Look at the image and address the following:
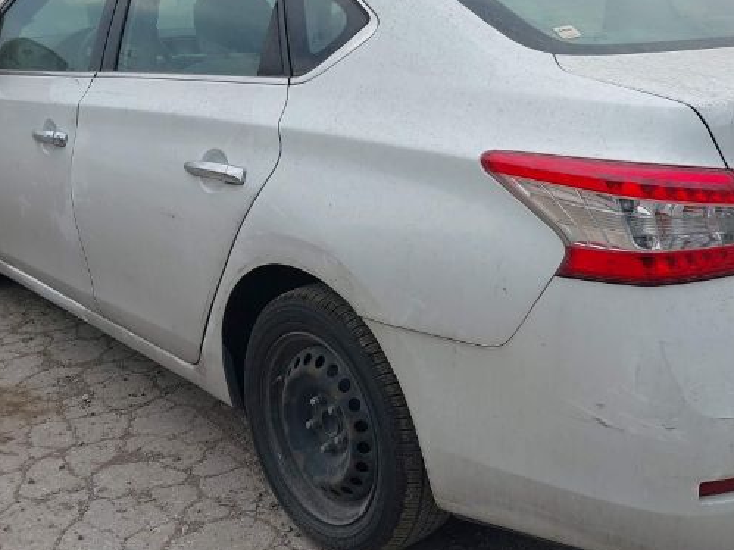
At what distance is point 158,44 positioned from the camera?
311cm

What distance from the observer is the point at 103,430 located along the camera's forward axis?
11.2 feet

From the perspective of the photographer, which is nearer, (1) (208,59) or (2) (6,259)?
(1) (208,59)

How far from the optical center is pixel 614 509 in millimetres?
1902

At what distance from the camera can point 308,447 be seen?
2661 millimetres

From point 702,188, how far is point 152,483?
1.96 metres

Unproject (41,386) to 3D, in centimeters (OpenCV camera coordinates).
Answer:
(-118, 40, 376)

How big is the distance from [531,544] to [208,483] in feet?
3.29

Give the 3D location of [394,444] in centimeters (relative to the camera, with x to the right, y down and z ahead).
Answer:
(6, 38, 226)

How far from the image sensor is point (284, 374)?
263 centimetres

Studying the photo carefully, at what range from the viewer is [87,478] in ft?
10.2

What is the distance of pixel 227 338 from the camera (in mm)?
2784

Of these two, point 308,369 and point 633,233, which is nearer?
point 633,233

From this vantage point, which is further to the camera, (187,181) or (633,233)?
(187,181)

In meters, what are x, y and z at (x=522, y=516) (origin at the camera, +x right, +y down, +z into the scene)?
(0.33, 0.50, 2.07)

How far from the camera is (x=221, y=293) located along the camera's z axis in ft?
8.87

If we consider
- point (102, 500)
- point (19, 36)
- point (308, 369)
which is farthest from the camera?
point (19, 36)

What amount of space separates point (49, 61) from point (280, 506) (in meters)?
1.85

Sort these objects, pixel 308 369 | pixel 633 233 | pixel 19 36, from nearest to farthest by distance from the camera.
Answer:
pixel 633 233
pixel 308 369
pixel 19 36

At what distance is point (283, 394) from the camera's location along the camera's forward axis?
265 cm

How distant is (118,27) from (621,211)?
6.73 feet

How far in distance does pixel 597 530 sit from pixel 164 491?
150cm

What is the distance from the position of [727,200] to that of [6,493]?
227 cm
